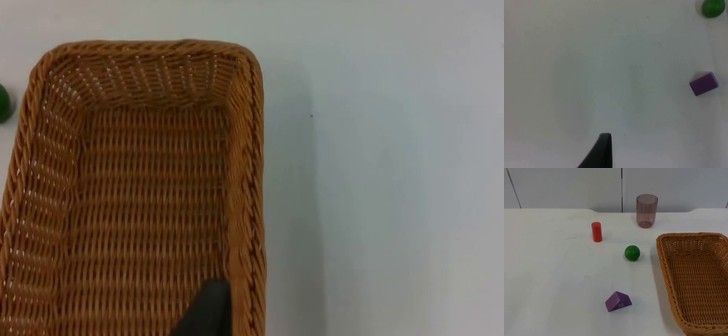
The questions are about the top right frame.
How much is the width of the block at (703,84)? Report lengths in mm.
30mm or so.
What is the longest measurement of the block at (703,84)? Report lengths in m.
It comes to about 0.046m.
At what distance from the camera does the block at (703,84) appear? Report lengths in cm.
The block at (703,84) sits about 40.8cm away.
